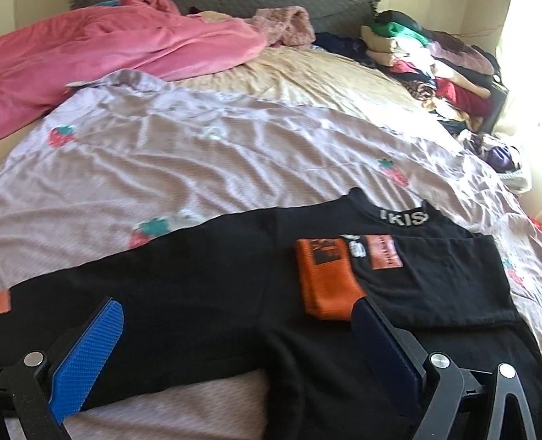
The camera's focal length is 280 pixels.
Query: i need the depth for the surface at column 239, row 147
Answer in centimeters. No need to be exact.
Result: I'd say 39 cm.
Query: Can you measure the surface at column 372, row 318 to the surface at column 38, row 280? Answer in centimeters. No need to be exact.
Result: They're about 26 cm apart.
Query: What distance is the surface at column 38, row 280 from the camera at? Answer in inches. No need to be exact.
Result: Somewhere near 7 in.
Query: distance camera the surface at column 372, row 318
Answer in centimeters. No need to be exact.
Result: I'd say 10 cm.
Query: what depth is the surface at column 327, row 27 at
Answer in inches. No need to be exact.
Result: That's 62 in.
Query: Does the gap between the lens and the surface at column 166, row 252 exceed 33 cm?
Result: no
